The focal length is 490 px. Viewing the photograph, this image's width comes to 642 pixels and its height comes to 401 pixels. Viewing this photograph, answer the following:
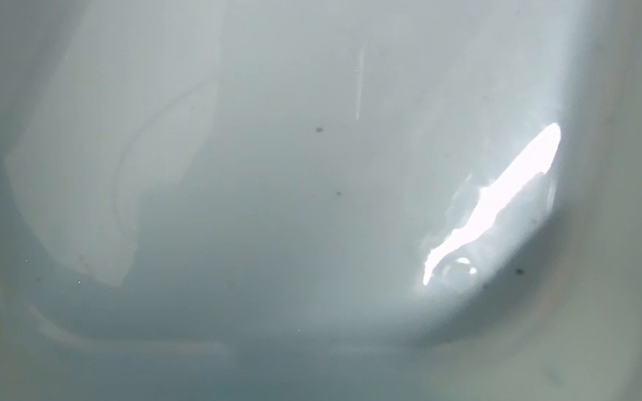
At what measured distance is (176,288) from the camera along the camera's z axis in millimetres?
91

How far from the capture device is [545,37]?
8.2 cm

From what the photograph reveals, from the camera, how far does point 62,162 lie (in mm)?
83

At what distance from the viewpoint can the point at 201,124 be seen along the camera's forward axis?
8.3 centimetres

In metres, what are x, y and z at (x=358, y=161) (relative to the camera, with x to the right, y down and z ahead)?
(0.006, -0.007, 0.087)

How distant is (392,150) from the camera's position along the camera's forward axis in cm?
8.7

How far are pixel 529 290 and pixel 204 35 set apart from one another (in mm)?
73

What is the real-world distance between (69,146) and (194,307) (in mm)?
36

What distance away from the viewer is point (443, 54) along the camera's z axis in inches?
3.22

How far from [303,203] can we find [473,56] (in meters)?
0.037

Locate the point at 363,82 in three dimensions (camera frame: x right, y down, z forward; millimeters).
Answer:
(7, -19, 83)

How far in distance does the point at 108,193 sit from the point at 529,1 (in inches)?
3.05

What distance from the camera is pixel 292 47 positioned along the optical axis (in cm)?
8.0

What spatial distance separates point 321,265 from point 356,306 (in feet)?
0.035

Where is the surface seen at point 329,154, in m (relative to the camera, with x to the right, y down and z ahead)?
(0.001, -0.008, 0.086)

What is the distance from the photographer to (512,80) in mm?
84

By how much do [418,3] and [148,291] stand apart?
68 mm

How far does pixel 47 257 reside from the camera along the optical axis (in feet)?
0.287

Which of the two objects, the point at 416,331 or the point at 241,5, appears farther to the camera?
the point at 416,331
